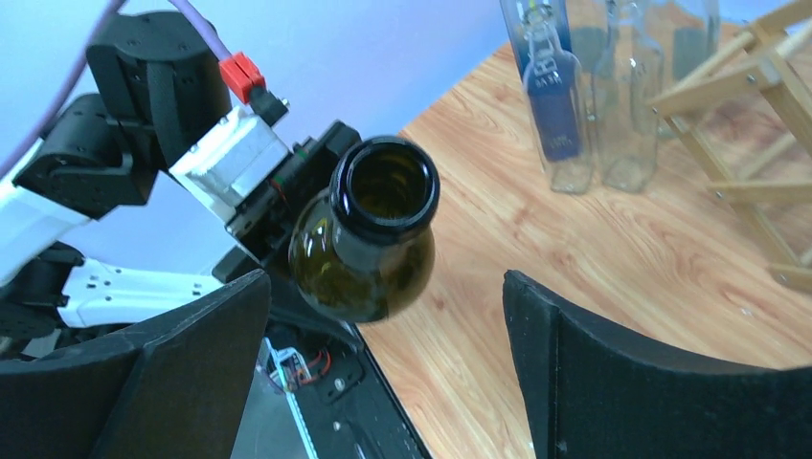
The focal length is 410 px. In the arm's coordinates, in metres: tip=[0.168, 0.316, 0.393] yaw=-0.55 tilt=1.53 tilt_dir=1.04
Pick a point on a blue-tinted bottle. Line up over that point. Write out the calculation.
Blue-tinted bottle: at (551, 78)
Going straight down, the gripper lands at: (544, 450)
Offset right in the picture ~ 0.103 m
Offset up in the picture ~ 0.337 m
Picture right, in the arm's axes = (cos(yaw), sin(yaw)) = (cos(-0.55), sin(-0.55)) = (0.853, -0.523)
Picture up, in the arm's axes = (-sin(yaw), cos(yaw)) = (0.523, 0.853)
Move = offset right * picture right + offset up * picture up = 0.103 * (0.853, -0.523) + 0.337 * (0.523, 0.853) = (0.264, 0.234) m
Target = tip + move = (0.168, 0.316) + (0.264, 0.234) = (0.432, 0.550) m
Length of the move = sqrt(0.264**2 + 0.234**2) = 0.353 m
Already lined up (within 0.02 m)? 0.353 >= 0.02, so no
